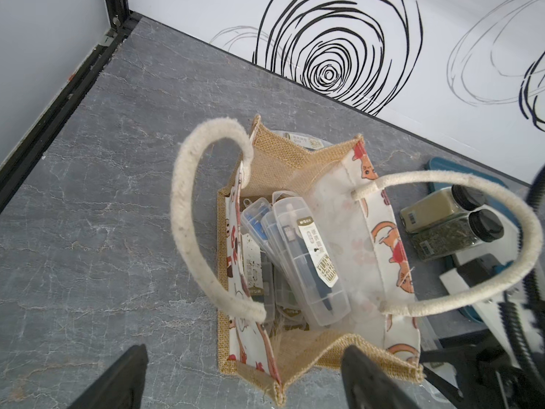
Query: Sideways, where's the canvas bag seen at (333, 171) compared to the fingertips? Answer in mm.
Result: Estimate: 103 mm to the right.
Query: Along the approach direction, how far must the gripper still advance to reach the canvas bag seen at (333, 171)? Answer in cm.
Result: That'd be 21.2 cm.
